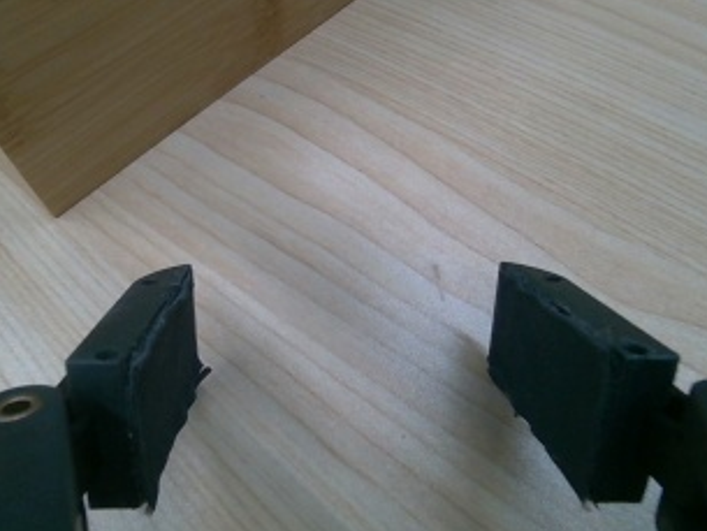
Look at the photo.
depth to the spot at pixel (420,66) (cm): 16
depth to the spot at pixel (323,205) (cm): 13
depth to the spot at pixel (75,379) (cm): 6
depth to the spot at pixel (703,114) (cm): 15
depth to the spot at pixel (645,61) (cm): 16
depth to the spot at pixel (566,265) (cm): 12
